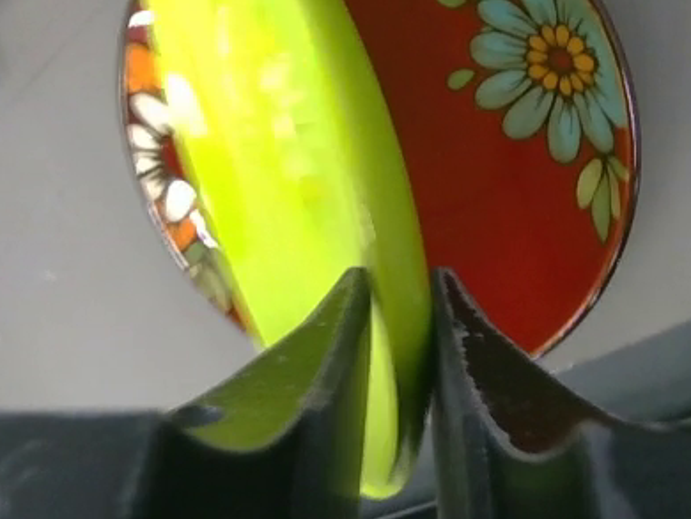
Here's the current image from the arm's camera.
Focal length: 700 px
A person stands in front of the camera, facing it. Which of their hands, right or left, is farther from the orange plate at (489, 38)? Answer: right
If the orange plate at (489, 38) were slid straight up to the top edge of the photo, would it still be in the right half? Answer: yes
